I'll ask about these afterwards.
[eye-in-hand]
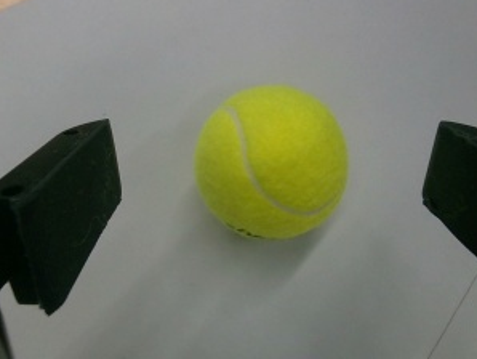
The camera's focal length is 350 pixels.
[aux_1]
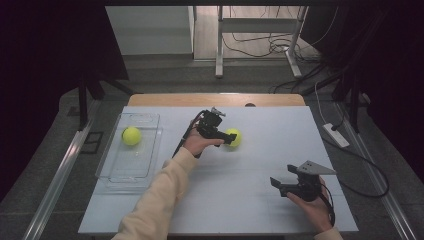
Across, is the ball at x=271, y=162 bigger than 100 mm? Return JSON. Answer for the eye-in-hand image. {"answer": false}
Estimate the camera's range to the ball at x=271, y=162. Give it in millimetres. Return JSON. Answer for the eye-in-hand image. {"answer_mm": 123}
